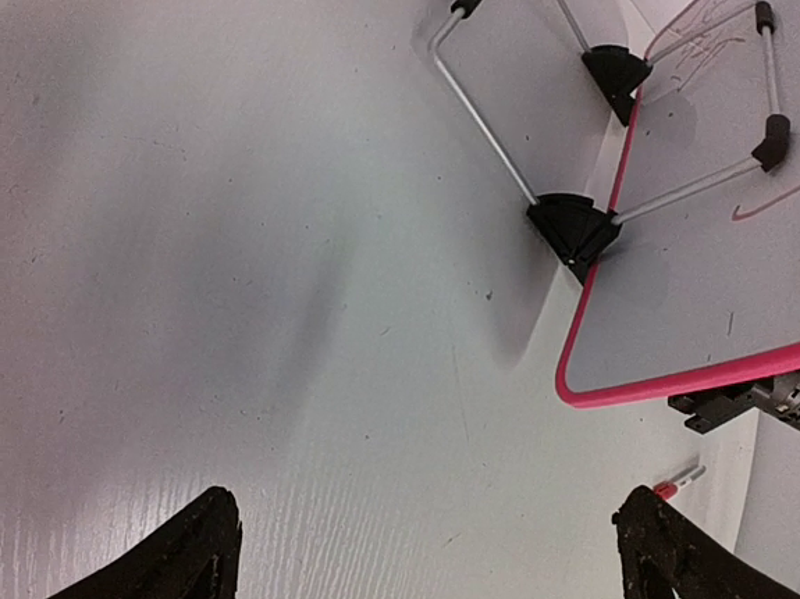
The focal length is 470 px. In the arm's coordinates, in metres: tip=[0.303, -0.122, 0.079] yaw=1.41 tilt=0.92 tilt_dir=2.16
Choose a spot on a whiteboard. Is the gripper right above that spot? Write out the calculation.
Whiteboard: at (753, 280)
Going straight down, the gripper lands at: (276, 446)
Offset right in the image ≈ 0.120 m
Offset up in the image ≈ 0.056 m
Image right, in the arm's axes = (cos(yaw), sin(yaw)) = (cos(1.41), sin(1.41)) = (0.160, 0.987)
Image up, in the arm's axes = (-sin(yaw), cos(yaw)) = (-0.987, 0.160)
Move = offset right × image right + offset up × image up = 0.120 × (0.160, 0.987) + 0.056 × (-0.987, 0.160) = (-0.036, 0.127) m
Goal = tip + move = (0.303, -0.122) + (-0.036, 0.127) = (0.267, 0.005) m
Length of the move = √((-0.036)² + 0.127²) = 0.132 m
Lined up (within 0.02 m)? 0.132 ≥ 0.02, so no
